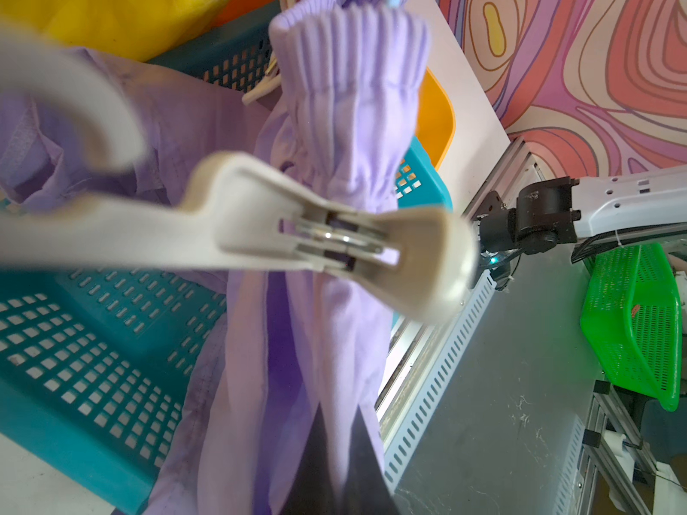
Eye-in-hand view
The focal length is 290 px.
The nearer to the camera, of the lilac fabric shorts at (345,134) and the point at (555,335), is the lilac fabric shorts at (345,134).
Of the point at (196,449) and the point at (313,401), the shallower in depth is the point at (313,401).
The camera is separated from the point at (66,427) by 14.8cm.
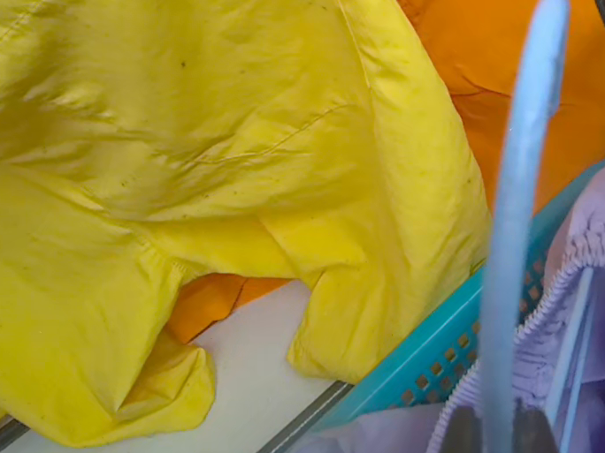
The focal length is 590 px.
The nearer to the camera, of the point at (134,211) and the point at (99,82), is the point at (99,82).
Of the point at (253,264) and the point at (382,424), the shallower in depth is the point at (382,424).
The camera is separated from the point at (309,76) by 31.3cm.
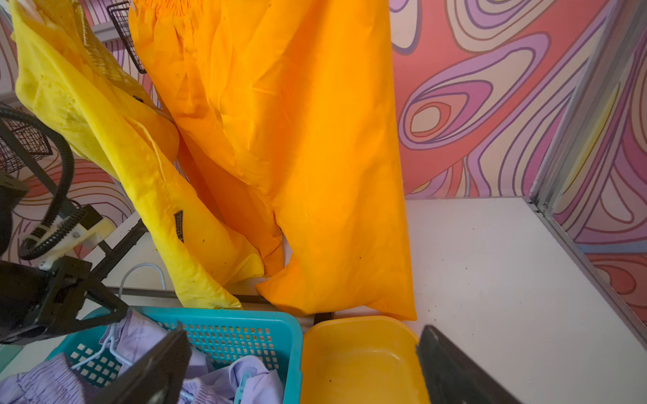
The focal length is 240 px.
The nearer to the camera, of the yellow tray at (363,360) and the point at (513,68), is the yellow tray at (363,360).
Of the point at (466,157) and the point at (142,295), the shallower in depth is the point at (142,295).
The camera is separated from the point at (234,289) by 46.7cm.
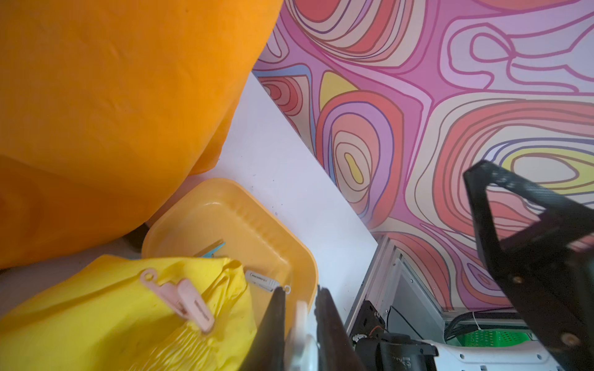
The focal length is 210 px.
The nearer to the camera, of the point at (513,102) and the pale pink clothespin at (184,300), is the pale pink clothespin at (184,300).
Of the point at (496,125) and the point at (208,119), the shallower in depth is the point at (208,119).
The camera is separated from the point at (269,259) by 38.3cm.
